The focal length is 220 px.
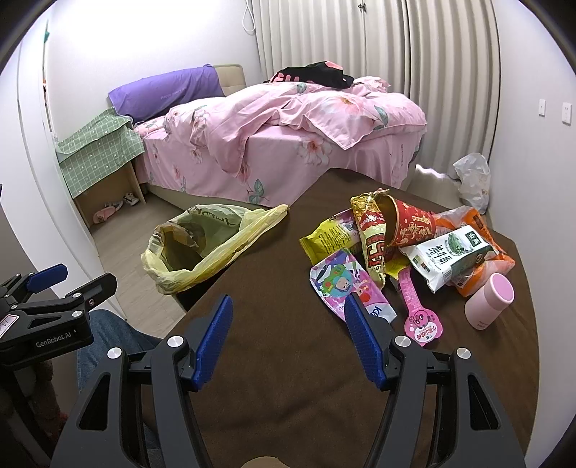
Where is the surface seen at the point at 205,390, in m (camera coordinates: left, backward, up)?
(0.083, -0.177, -0.149)

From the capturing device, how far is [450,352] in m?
0.191

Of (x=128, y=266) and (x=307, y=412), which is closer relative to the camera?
(x=307, y=412)

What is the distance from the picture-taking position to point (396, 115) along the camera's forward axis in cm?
52.9

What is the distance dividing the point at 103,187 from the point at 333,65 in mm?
1976

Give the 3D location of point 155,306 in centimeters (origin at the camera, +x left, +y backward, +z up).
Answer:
(60.4, -85.5, -29.2)

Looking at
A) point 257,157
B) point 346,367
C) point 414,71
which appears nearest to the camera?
point 346,367

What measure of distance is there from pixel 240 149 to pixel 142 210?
1312 mm

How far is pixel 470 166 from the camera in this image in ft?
4.046

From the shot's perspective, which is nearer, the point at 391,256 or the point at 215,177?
the point at 391,256

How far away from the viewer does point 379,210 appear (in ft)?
0.939

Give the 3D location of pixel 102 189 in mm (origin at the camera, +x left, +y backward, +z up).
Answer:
(1649, -1417, 472)

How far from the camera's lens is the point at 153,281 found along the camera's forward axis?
96.6 centimetres

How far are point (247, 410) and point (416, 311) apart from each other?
212 mm

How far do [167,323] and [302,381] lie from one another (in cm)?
82.3

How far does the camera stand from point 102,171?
117.3 cm

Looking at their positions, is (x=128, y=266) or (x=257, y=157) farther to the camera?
(x=128, y=266)

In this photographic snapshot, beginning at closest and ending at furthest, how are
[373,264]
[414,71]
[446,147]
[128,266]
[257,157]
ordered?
[373,264], [257,157], [128,266], [414,71], [446,147]

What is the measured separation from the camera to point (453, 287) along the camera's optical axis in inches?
10.37

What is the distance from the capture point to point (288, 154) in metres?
0.620

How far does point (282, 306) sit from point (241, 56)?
10.032ft

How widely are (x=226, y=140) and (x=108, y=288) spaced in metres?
0.642

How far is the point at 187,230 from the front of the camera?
1.512 feet
